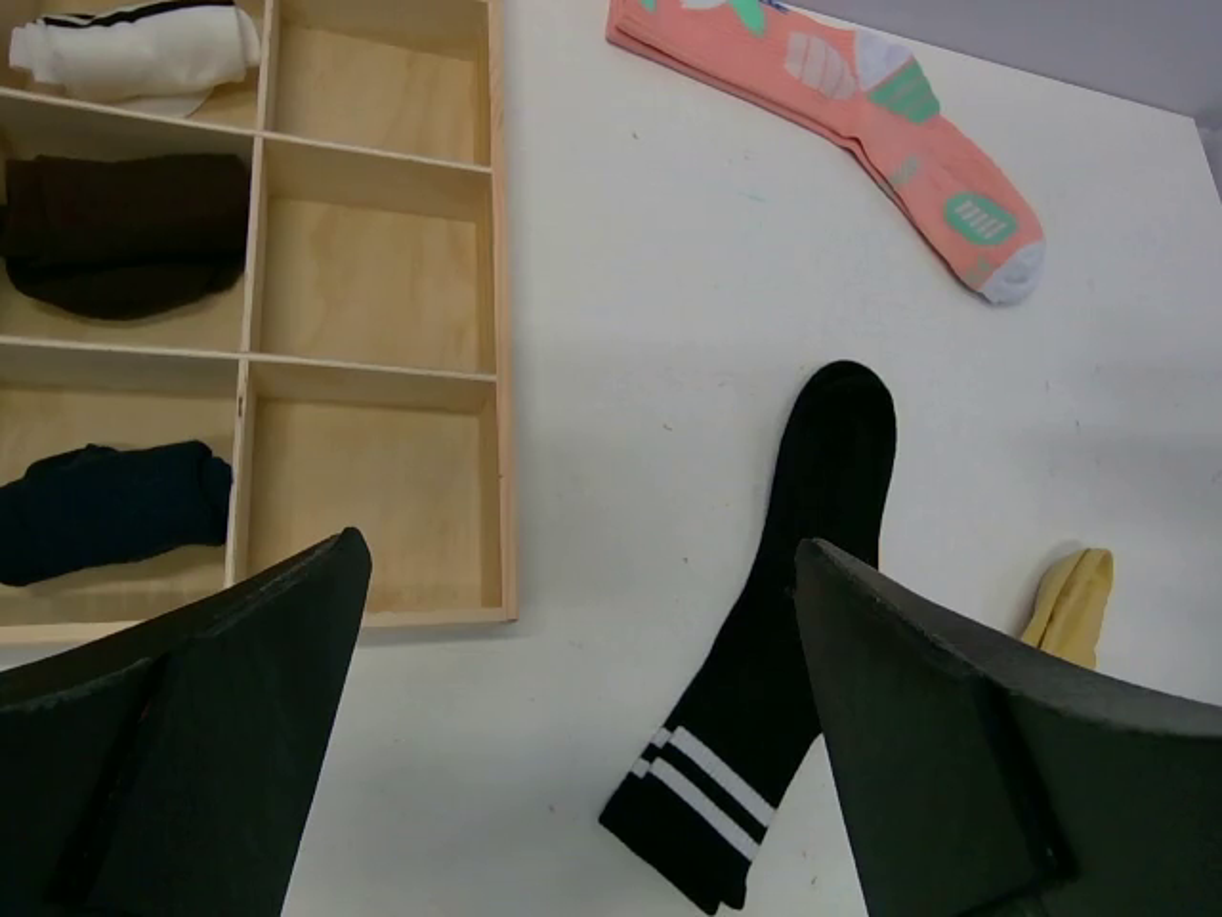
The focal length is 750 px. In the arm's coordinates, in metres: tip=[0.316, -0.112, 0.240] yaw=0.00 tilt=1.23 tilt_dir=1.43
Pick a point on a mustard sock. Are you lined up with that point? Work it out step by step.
Mustard sock: pixel (1075, 587)
Where the gripper would land if lowered straight down: (422, 642)
Error right in the image ≈ 0.392 m
Error up in the image ≈ 0.045 m
Image right, in the arm's axes = (cos(yaw), sin(yaw)) = (cos(0.00), sin(0.00)) = (1.000, 0.000)
Image up, in the arm's axes = (-sin(yaw), cos(yaw)) = (0.000, 1.000)
Move = error right × image right + error up × image up = 0.392 × (1.000, 0.000) + 0.045 × (0.000, 1.000) = (0.392, 0.045) m
Target = tip + move = (0.316, -0.112) + (0.392, 0.045) = (0.708, -0.067) m
Distance to move = √(0.392² + 0.045²) = 0.395 m
Lined up (within 0.02 m)? 0.395 ≥ 0.02, so no
